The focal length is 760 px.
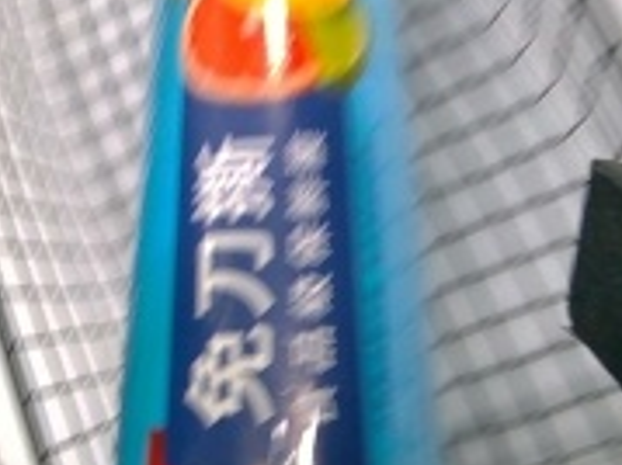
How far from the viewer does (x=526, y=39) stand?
0.224 m

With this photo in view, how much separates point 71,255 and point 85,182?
0.084 feet

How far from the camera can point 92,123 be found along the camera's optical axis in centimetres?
25.3

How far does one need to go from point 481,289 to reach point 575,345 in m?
0.027

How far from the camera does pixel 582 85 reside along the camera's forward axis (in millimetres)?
222

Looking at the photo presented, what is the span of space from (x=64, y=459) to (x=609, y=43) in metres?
0.204

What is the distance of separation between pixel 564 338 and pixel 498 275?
0.076 ft

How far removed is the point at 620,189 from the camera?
9.3cm

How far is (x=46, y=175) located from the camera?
0.248 meters

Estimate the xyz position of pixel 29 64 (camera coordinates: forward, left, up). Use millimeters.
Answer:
(257, 102, 61)

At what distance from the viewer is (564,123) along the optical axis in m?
0.223

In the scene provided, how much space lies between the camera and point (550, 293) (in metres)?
0.222

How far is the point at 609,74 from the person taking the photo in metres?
0.220

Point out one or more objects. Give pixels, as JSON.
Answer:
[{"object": "long blue box", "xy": [276, 196]}]

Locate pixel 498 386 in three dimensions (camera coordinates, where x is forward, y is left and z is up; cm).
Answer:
(22.3, -5.0, -4.2)
